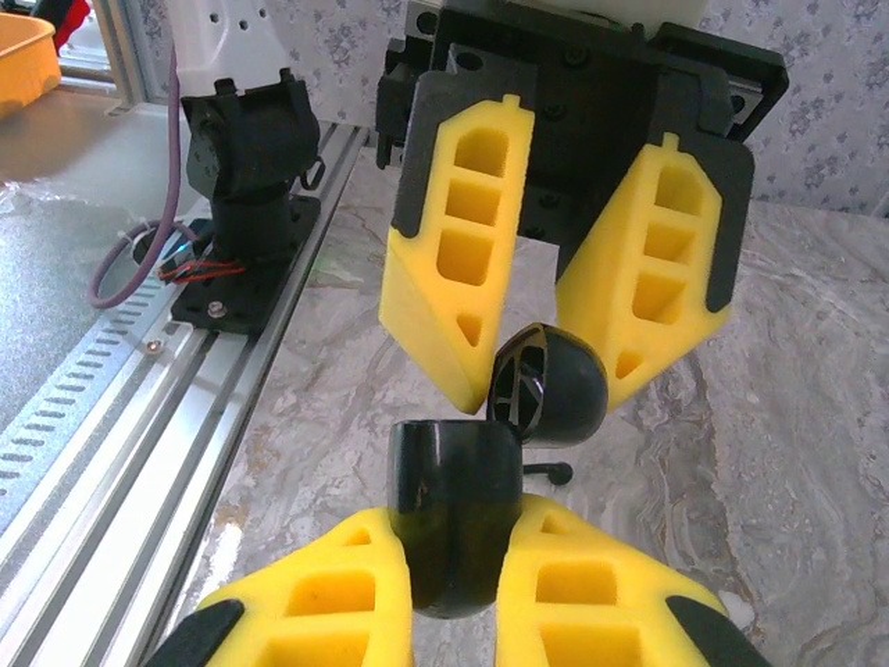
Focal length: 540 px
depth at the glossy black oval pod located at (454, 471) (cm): 8.1
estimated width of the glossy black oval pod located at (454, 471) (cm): 1.9
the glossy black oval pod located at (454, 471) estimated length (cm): 3.0
